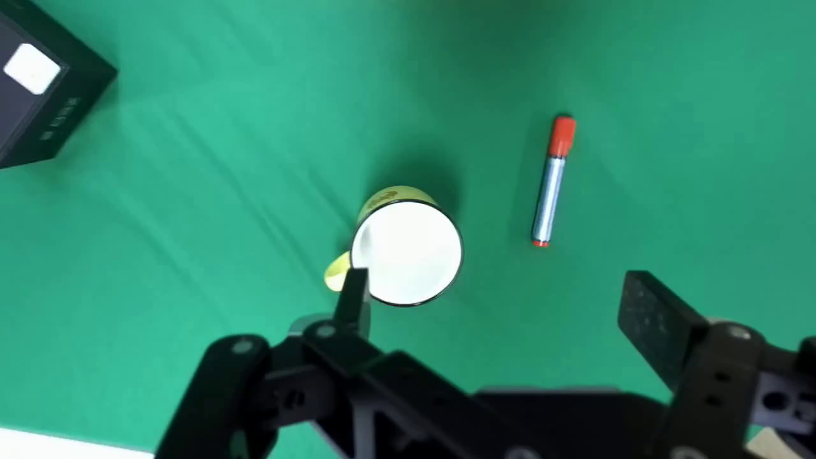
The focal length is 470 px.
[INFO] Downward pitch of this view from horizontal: 72°
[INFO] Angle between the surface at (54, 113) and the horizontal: 90°
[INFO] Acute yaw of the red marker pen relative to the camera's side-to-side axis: 82°
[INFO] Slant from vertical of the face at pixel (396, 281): 37°
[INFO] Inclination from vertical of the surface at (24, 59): 85°
